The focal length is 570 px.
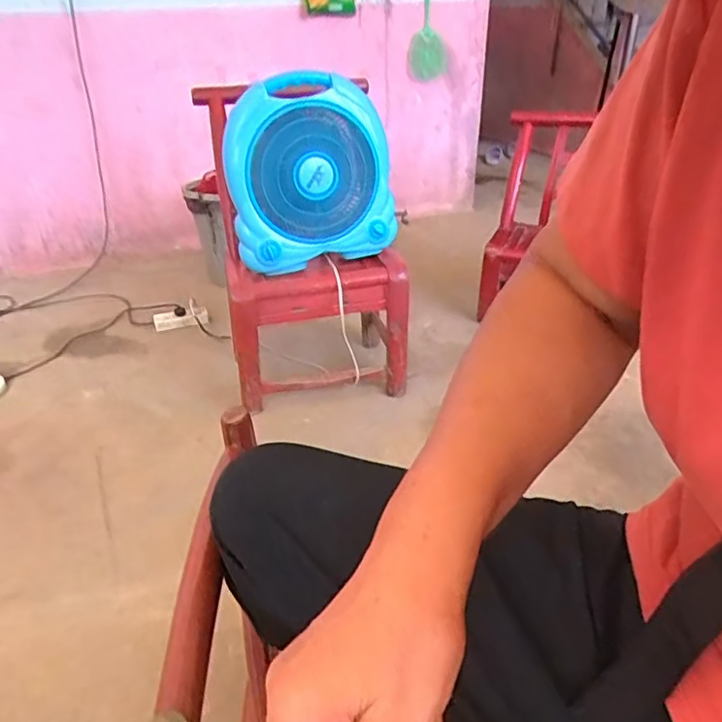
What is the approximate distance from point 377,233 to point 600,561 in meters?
0.967

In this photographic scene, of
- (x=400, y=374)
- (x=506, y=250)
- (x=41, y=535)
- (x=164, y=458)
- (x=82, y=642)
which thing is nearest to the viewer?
(x=82, y=642)

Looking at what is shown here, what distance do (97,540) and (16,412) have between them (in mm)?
446

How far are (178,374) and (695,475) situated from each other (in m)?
1.297

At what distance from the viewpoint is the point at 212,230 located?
68.61 inches

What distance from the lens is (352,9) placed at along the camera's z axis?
85.67 inches

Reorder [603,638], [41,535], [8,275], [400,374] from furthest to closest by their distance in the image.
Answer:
1. [8,275]
2. [400,374]
3. [41,535]
4. [603,638]

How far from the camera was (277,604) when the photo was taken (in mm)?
451

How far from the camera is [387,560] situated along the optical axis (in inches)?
9.85

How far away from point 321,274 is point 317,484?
2.709ft

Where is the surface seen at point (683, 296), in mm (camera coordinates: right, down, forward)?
(133, -27, 236)

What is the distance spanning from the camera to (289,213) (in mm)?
1166

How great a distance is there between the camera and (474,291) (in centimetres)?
253.1

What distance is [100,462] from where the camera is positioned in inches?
44.80

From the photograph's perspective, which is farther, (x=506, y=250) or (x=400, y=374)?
(x=506, y=250)

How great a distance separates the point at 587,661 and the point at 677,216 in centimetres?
26.9

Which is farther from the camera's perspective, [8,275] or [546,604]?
[8,275]

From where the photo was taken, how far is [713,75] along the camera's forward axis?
0.206m

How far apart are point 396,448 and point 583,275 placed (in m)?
0.909

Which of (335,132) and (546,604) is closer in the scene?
(546,604)

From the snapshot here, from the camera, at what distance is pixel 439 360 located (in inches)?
57.99

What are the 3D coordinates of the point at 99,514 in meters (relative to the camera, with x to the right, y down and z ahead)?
(-0.475, 0.279, 1.040)

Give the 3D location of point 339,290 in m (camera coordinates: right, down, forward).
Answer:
(-0.046, -0.148, 1.204)
